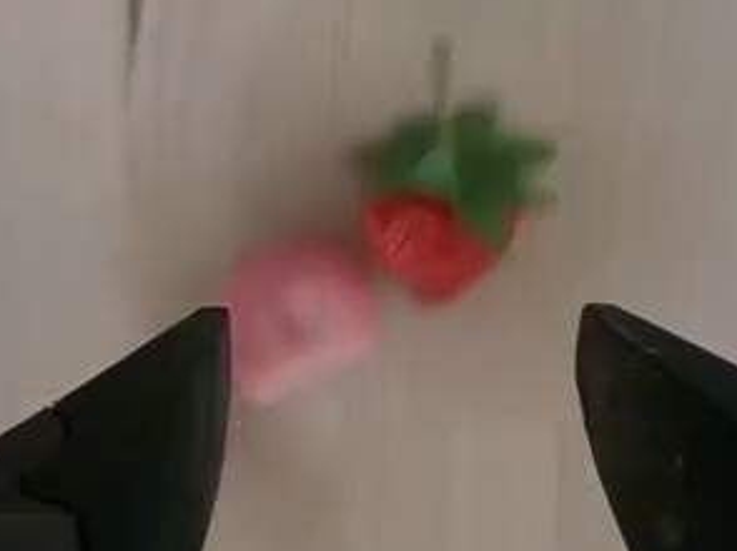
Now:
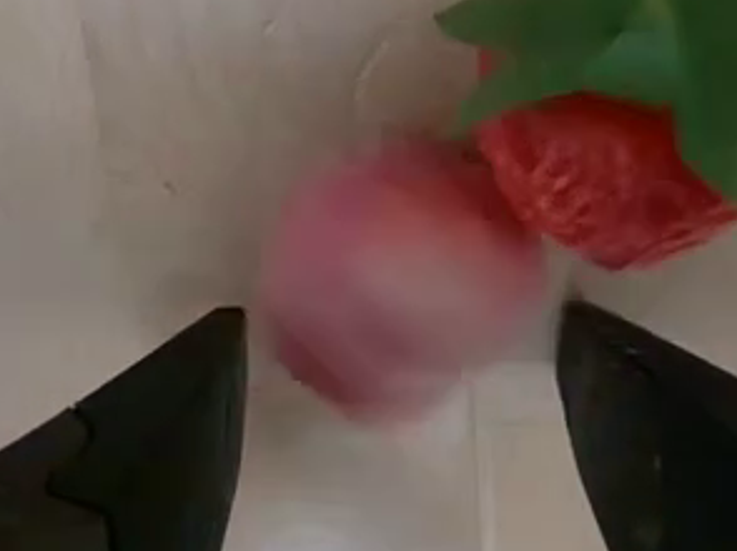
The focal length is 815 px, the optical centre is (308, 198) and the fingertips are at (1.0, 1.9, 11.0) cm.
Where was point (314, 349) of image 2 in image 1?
[259, 343]
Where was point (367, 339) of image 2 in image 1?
[287, 346]
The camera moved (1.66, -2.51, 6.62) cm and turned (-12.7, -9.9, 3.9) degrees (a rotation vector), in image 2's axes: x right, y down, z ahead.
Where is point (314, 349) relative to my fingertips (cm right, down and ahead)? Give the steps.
In image 1: (259, 343)
Lens distortion: small
With the camera's turn undone = (259, 343) rotated by (12.7, 9.9, -3.9) degrees = (404, 159)
Parallax in y = 159 - 349 = -190 px
Pixels from centre = 159 - 198 = -39 px
Depth = (focal length × move down - pixels from centre × move ahead) / parallax = (815 × (-2.51) - (-39) × 6.62) / (-190) = (-2045.65 - (-258.18)) / (-190) = -1787.47 / (-190) = 9.4 cm
Right of the camera = (x - centre x) × depth / focal length = (314 - 308) × 9.4 / 815 = 0.1 cm
Down from the camera = (y - centre y) × depth / focal length = (349 - 198) × 9.4 / 815 = 1.7 cm
From the fingertips = (right, down, depth) - fingertips = (0.1, 1.7, 9.4) - (1.0, 1.9, 11.0) = (-0.9, -0.2, -1.6) cm
Between the fingers? yes
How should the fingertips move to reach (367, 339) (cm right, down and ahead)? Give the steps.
In image 1: (287, 346)
Lens distortion: small
With the camera's turn undone = (287, 346) rotated by (12.7, 9.9, -3.9) degrees = (432, 160)
Parallax in y = 160 - 339 = -179 px
Pixels from centre = 160 - 198 = -38 px
Depth = (focal length × move down - pixels from centre × move ahead) / parallax = (815 × (-2.51) - (-38) × 6.62) / (-179) = (-2045.65 - (-251.56)) / (-179) = -1794.09 / (-179) = 10.0 cm
Right of the camera = (x - centre x) × depth / focal length = (367 - 308) × 10.0 / 815 = 0.7 cm
Down from the camera = (y - centre y) × depth / focal length = (339 - 198) × 10.0 / 815 = 1.7 cm
From the fingertips = (right, down, depth) - fingertips = (0.7, 1.7, 10.0) - (1.0, 1.9, 11.0) = (-0.3, -0.2, -1.0) cm
Between the fingers? yes
